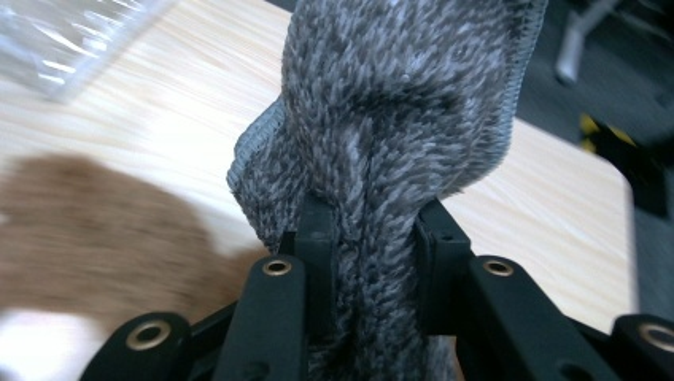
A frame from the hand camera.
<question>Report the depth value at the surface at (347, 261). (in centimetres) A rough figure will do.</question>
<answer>Approximately 9 centimetres.</answer>
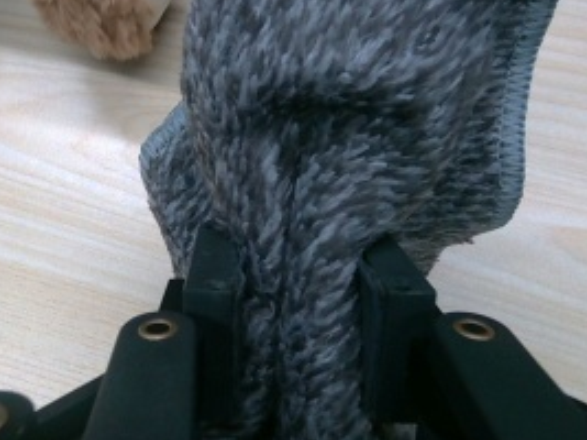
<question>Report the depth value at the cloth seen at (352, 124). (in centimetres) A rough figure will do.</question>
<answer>Approximately 8 centimetres.</answer>
